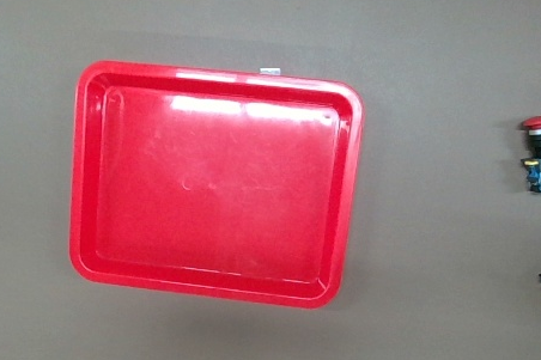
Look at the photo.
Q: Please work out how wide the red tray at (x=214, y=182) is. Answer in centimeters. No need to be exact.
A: about 33cm
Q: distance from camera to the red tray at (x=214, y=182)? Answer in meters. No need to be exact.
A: about 0.57m
